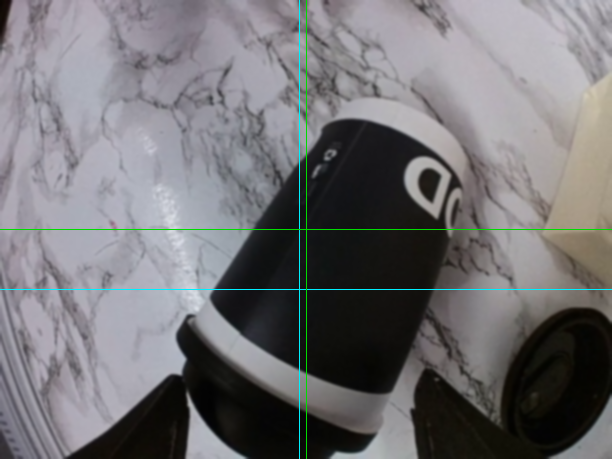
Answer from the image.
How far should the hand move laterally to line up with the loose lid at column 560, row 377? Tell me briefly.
Should be 0.155m to the right.

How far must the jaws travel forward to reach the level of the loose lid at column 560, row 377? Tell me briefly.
Around 0.024m forward.

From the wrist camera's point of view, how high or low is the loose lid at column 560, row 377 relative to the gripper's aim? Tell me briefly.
Jog 0.054m down.

